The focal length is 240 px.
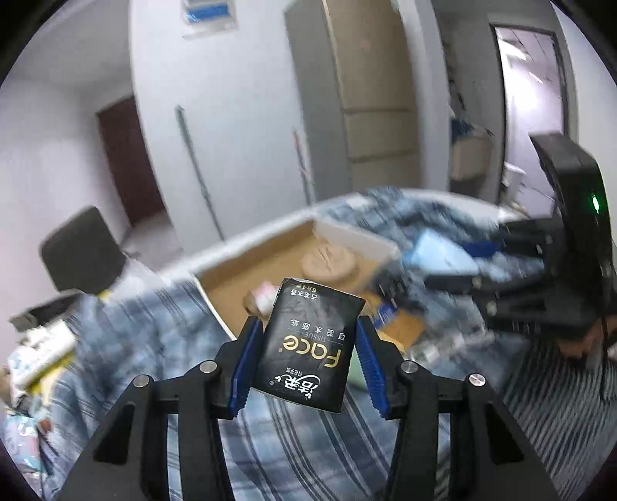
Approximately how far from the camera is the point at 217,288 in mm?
351

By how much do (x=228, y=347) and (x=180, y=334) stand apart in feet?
0.768

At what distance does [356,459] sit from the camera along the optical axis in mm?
141

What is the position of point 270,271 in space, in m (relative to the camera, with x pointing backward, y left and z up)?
(-0.374, 0.060, -0.018)

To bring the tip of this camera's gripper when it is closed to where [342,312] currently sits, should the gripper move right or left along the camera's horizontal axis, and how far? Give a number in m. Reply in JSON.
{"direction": "right", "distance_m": 0.018}

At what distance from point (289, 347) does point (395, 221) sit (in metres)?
0.381

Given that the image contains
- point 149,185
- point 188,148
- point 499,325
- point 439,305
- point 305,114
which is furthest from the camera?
point 149,185

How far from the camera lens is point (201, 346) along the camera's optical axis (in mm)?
263

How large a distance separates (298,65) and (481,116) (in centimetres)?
196.5

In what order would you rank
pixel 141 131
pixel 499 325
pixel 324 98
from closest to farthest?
pixel 499 325 < pixel 324 98 < pixel 141 131

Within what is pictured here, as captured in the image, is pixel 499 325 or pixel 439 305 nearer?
pixel 499 325

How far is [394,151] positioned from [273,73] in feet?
2.816

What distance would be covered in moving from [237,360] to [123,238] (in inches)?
156.93

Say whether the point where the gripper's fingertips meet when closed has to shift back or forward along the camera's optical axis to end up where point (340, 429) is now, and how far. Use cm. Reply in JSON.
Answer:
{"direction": "forward", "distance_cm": 3.8}

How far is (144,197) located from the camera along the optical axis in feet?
10.147

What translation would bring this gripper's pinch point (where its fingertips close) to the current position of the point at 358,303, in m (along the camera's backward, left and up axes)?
(0.006, -0.027, 0.012)

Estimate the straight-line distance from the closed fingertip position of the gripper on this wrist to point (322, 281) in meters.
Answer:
0.196

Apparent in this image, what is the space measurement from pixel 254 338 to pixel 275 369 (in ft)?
0.062

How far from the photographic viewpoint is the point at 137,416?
0.045 metres

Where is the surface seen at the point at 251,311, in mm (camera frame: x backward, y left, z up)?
(-303, 76, -68)

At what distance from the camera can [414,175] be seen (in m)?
1.285

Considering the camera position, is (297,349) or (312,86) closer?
(297,349)

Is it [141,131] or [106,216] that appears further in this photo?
[141,131]

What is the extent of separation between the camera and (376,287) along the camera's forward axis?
288 mm

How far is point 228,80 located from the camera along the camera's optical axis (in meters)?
1.008

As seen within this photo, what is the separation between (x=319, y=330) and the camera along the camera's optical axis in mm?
114

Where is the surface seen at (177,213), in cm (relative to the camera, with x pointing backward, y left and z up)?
(-124.4, 77.8, 28.1)
